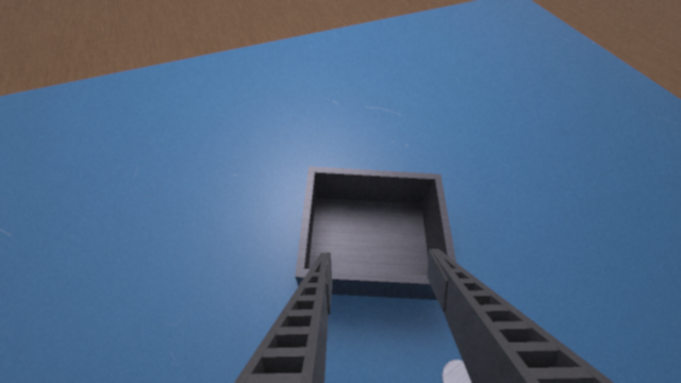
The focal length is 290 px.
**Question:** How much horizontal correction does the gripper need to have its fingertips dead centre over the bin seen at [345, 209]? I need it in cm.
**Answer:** 4.5 centimetres

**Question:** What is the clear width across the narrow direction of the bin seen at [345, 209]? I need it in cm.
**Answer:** 7.4 centimetres

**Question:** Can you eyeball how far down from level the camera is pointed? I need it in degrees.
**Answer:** 58 degrees

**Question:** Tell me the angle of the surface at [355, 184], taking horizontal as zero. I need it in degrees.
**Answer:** 90 degrees

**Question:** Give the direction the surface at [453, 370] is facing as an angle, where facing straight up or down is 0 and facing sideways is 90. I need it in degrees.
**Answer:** 0 degrees

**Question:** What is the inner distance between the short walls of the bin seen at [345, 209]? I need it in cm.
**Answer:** 9.2 centimetres

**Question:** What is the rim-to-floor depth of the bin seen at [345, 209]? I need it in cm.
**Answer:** 3.9 centimetres

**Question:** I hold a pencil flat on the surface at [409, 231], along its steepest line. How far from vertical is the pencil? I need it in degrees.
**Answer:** 90 degrees

